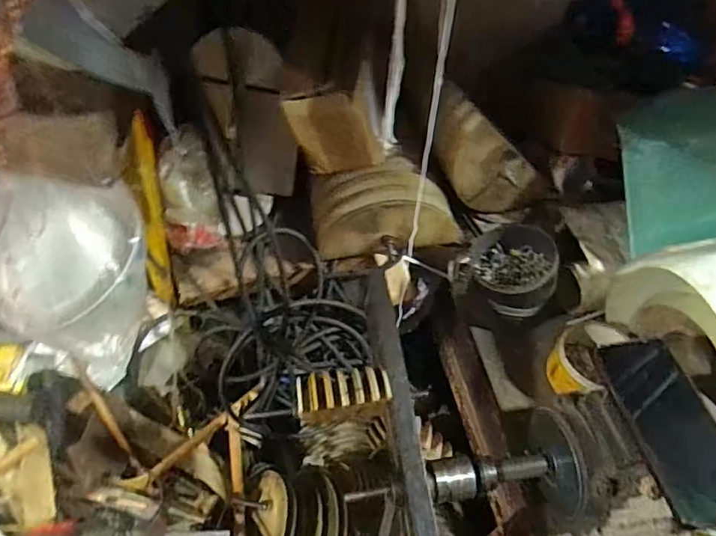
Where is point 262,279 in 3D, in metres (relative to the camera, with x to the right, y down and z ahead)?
(-0.132, 0.016, 0.741)

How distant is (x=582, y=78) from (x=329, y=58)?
0.357 m

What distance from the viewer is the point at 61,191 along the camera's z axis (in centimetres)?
41.7

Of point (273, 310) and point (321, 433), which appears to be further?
point (321, 433)

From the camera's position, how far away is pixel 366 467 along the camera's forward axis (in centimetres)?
87.6

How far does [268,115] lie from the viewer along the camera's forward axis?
2.408 ft

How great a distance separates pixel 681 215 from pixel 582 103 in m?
0.207

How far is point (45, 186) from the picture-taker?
41.2cm

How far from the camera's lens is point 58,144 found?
0.393m

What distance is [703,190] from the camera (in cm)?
72.0

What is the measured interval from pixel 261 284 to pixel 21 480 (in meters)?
0.381

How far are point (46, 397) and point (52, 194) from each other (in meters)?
0.410

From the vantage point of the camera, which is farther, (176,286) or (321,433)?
(321,433)

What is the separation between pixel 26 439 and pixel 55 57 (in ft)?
1.775

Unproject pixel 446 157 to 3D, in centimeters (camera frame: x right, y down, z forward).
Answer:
(12.2, -15.2, 73.1)

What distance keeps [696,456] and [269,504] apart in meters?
0.631

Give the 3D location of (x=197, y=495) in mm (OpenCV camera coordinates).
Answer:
(-219, 311, 730)

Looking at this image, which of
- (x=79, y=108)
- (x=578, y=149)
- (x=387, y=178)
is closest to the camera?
(x=79, y=108)

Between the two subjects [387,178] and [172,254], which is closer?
[387,178]

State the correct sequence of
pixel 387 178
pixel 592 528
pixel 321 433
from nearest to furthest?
pixel 592 528
pixel 387 178
pixel 321 433

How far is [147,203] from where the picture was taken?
0.653m

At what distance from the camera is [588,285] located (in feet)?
2.357

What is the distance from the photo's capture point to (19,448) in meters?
0.673
